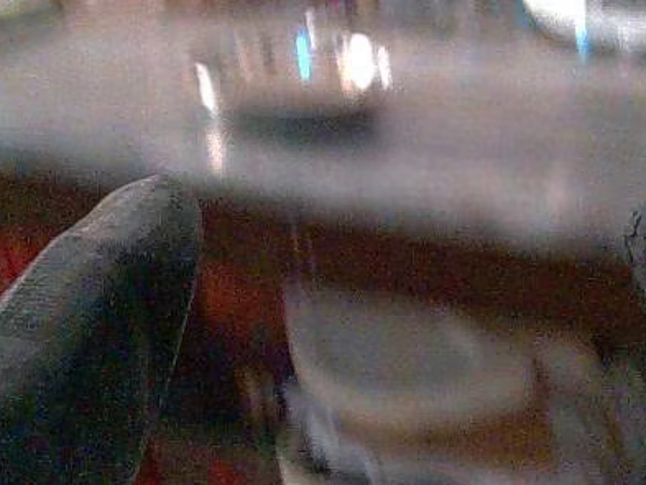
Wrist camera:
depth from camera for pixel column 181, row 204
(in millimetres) 96 mm, roughly.
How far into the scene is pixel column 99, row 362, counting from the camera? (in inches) I'd estimate 2.8 in.
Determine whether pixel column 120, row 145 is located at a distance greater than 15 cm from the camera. Yes.
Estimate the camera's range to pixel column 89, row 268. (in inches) The depth is 2.9 in.
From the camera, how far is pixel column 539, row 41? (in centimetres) Pixel column 539, row 41 sits about 61.6 cm away.
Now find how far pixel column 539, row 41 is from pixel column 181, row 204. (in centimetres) 59.8 cm or so.
